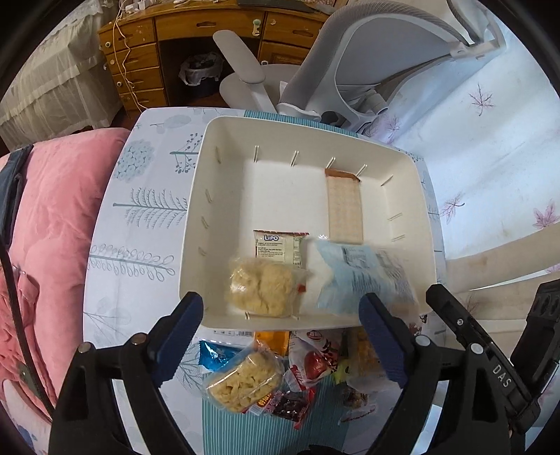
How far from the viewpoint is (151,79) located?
0.77 metres

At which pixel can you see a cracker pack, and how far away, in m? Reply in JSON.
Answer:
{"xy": [345, 210], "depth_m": 0.319}

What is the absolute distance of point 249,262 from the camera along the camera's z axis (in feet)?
0.88

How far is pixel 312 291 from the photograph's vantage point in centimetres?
29.0

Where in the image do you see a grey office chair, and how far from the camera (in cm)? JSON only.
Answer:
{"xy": [368, 70], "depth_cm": 37.2}

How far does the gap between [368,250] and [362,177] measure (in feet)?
0.50

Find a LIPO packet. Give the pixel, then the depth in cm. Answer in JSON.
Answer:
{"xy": [280, 245], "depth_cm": 28.0}

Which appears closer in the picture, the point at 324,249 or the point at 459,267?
the point at 324,249

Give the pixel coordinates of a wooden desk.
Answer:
[158, 53]

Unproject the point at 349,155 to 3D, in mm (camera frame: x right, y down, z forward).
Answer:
(111, -128, 307)

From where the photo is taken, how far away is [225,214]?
29.4cm

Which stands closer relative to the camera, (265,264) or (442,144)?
(265,264)

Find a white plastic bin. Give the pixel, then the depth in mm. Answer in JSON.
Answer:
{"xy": [196, 217], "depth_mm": 228}

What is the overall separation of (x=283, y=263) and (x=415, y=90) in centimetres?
66.6

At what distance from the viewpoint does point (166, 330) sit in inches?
3.03

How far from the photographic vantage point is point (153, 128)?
313mm

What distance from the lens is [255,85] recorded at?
398 millimetres

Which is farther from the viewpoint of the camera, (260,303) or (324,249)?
(324,249)

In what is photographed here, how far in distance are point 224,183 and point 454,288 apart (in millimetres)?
476

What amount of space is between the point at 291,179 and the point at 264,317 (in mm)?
207

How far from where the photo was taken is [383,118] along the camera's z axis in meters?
0.61

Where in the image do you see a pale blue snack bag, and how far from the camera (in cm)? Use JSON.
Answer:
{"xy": [361, 277], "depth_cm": 23.9}

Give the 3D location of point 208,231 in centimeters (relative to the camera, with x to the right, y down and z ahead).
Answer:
(-9.4, -0.8, 28.0)
